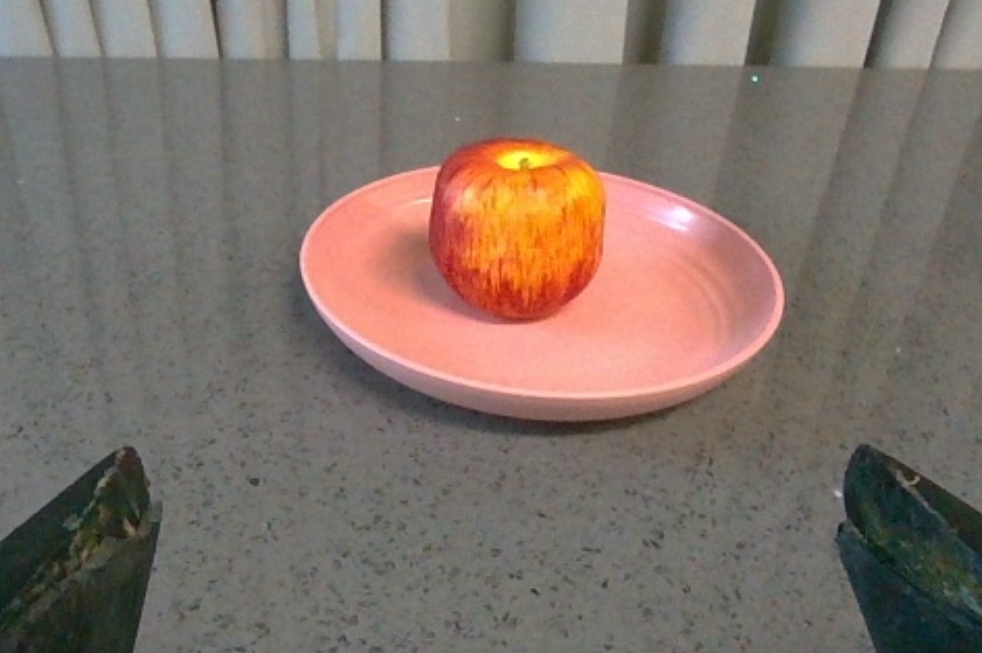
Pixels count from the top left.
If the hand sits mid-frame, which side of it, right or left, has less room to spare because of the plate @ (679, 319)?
right
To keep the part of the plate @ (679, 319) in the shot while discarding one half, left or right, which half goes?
left
